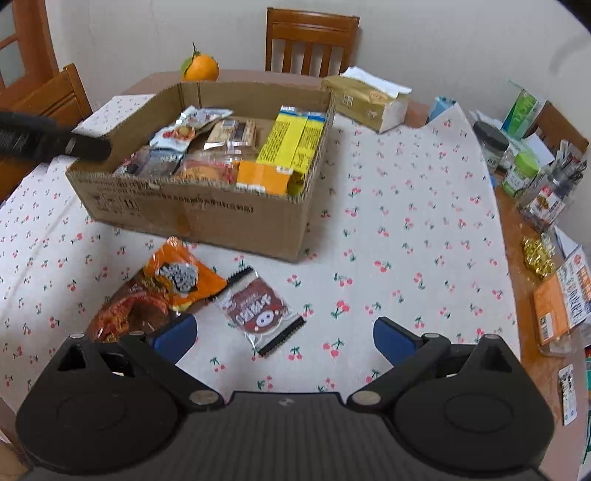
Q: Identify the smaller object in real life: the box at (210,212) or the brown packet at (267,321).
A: brown packet
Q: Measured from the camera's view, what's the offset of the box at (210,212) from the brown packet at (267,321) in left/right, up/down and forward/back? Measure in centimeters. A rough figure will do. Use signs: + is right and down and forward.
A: -5, -9, 0
